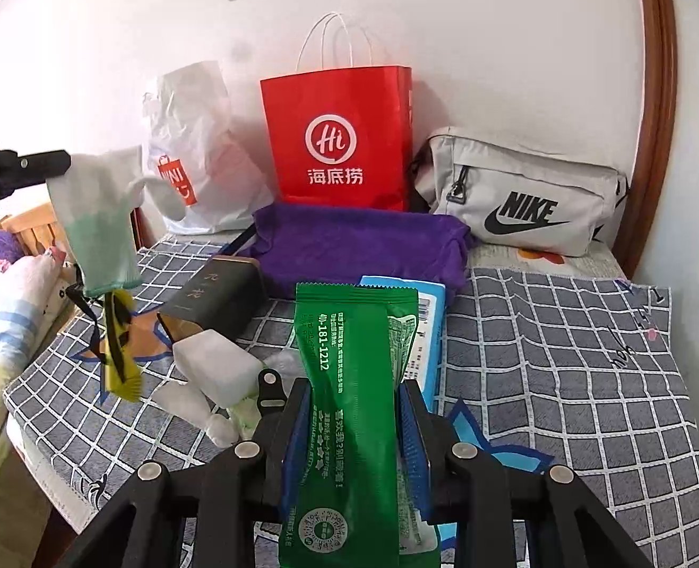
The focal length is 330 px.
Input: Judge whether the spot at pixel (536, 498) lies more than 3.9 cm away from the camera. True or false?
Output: true
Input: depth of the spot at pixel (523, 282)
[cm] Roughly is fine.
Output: Roughly 41 cm from the viewpoint.
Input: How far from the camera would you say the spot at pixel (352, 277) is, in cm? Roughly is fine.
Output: Roughly 44 cm.
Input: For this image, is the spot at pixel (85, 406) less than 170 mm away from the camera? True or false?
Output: false
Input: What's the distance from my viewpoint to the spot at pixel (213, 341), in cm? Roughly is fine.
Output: About 29 cm.
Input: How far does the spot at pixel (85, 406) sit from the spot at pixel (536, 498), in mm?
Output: Around 444 mm.
